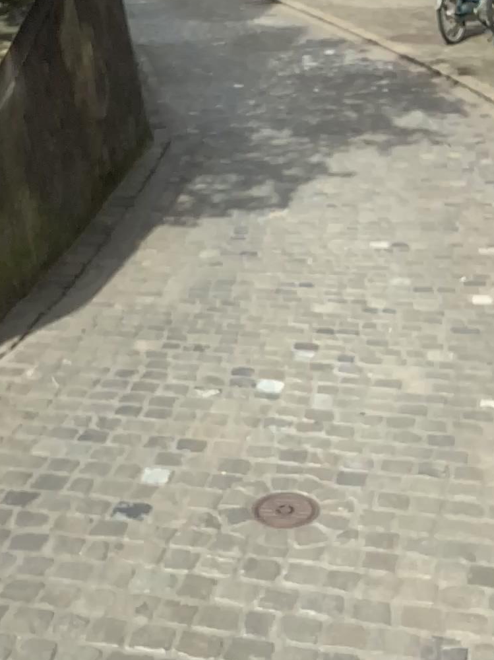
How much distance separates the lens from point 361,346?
13.4 ft

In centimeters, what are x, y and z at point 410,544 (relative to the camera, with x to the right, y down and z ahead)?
(42, 55, 276)

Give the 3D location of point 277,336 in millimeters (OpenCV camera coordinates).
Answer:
(119, 25, 4177)

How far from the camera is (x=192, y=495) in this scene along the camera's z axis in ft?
9.91

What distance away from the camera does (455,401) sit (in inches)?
141

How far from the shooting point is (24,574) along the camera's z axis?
2.67 metres

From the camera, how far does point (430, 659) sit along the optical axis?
234 centimetres

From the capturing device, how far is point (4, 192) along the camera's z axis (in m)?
4.48

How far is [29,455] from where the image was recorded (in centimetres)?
324

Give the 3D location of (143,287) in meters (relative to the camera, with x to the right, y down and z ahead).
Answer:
(-0.46, -0.19, 4.73)

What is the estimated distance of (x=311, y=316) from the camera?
14.4 feet

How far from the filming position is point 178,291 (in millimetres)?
4663
